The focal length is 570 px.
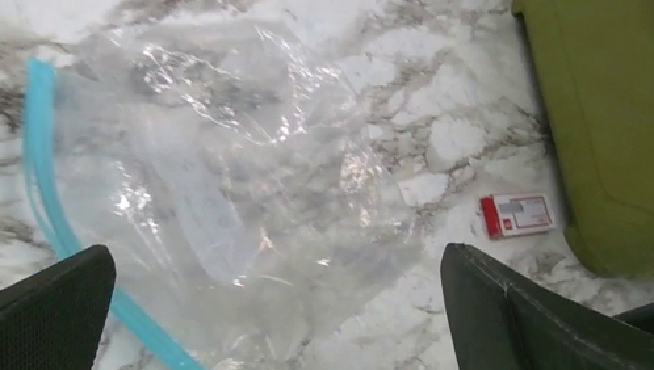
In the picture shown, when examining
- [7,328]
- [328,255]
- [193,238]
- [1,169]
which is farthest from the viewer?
[328,255]

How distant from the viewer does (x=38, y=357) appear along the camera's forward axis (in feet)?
0.34

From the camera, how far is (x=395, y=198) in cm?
47.1

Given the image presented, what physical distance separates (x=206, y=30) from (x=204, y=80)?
4.3 centimetres

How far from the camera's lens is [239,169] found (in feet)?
1.36

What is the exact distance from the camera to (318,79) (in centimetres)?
47.1

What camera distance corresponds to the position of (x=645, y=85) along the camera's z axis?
0.46m

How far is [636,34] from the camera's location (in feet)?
1.54

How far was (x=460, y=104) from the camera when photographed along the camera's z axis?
0.54 metres

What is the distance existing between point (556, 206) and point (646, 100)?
0.13 m

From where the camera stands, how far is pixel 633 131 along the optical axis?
475 millimetres

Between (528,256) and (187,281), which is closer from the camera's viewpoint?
(187,281)

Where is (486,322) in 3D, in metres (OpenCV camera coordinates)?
(0.034, 0.029, 0.122)

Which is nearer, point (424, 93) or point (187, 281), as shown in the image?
point (187, 281)

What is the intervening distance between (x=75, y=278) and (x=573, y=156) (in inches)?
19.79

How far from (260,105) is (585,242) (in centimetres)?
32.2

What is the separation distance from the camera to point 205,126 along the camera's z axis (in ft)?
1.35

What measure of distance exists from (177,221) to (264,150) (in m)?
0.09

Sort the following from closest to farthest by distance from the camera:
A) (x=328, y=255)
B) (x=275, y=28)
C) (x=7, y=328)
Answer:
(x=7, y=328) → (x=328, y=255) → (x=275, y=28)

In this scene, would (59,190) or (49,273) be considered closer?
(49,273)

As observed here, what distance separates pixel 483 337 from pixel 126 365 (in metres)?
0.28

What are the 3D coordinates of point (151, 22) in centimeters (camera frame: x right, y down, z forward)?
(-13.0, -12.0, 41.6)

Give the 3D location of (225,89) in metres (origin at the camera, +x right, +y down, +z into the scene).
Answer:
(-0.077, -0.072, 0.427)
